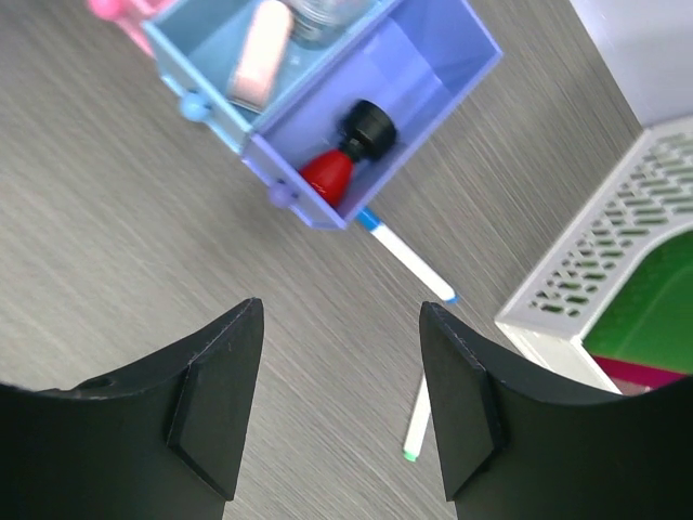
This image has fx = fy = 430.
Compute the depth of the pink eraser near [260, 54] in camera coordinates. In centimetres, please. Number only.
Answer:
26.6
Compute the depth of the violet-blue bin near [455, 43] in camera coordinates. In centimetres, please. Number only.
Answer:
30.3
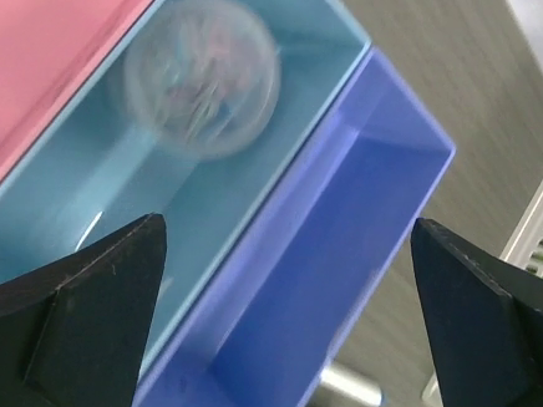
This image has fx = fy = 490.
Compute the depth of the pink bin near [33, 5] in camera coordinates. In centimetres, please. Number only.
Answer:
19.2
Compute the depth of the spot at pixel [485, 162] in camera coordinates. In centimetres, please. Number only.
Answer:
34.9
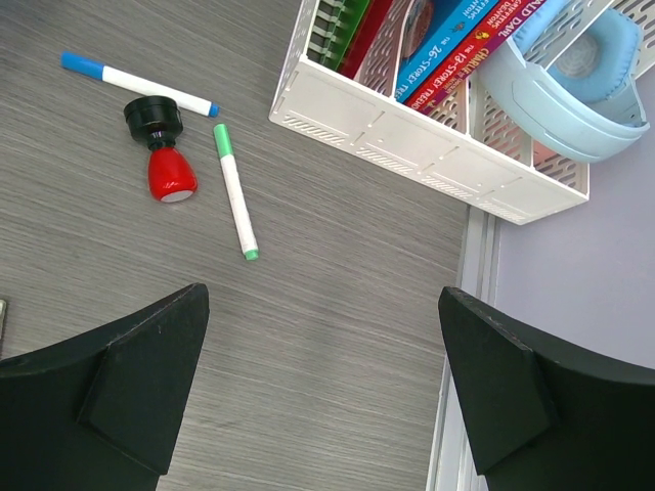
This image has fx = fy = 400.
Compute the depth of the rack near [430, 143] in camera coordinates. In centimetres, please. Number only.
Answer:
37.0
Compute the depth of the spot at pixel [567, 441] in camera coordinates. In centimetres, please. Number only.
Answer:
7.0
